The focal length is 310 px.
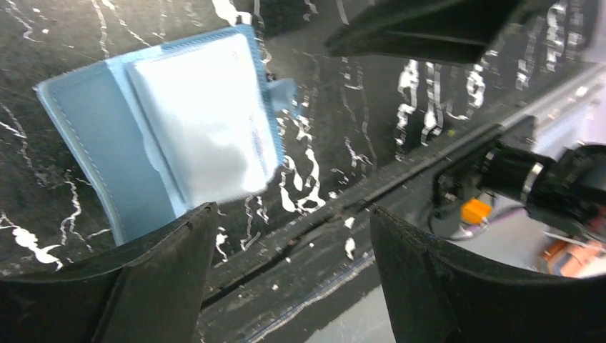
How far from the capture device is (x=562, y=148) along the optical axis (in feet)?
1.71

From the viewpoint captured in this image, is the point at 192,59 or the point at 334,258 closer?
the point at 192,59

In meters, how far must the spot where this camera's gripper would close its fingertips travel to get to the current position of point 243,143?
0.07

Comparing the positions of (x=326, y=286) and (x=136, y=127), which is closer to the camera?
(x=136, y=127)

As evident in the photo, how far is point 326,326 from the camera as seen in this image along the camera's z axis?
13.85 inches

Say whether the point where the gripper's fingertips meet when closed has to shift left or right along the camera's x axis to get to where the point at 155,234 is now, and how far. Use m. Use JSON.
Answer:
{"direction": "left", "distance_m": 0.044}

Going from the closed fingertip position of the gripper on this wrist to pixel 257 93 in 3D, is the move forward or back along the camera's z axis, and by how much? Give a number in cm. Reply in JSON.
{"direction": "forward", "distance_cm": 5.2}

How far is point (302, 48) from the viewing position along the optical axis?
22.6cm

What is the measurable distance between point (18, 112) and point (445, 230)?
442 millimetres

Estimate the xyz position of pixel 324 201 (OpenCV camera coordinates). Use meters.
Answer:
(0.025, 0.025, 0.287)

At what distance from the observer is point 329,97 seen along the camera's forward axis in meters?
0.25

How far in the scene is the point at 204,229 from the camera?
0.422ft

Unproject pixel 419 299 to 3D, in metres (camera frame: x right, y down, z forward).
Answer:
(0.036, 0.037, 0.091)

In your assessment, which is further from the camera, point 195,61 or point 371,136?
point 371,136

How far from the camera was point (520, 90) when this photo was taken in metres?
0.40

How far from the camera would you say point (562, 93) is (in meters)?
0.46

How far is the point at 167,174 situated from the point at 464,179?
35.0cm

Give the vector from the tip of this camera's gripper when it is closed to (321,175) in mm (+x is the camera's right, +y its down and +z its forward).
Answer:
(24, -17, 126)

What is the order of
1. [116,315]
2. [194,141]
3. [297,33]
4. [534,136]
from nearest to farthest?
1. [116,315]
2. [194,141]
3. [297,33]
4. [534,136]

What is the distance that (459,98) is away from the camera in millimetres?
337

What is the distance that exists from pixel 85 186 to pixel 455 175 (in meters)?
0.37

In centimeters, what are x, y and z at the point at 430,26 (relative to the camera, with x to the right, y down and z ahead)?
(6.2, -6.9, 14.3)

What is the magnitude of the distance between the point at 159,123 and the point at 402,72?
0.21m

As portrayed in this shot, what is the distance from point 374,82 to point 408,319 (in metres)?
0.21

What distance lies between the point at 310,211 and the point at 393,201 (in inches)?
4.42

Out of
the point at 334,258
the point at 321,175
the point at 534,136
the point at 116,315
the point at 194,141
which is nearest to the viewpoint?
the point at 116,315

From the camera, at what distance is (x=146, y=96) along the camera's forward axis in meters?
0.17
